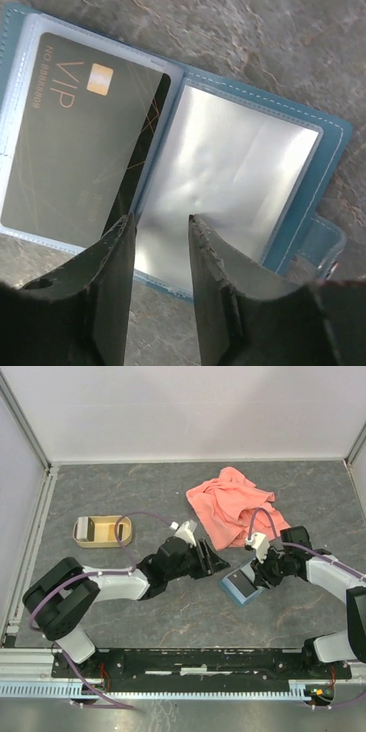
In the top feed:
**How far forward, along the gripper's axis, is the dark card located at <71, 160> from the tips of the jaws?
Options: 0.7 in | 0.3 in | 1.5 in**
0.7 in

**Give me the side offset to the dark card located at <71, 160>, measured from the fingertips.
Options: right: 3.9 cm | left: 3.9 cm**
left: 3.9 cm

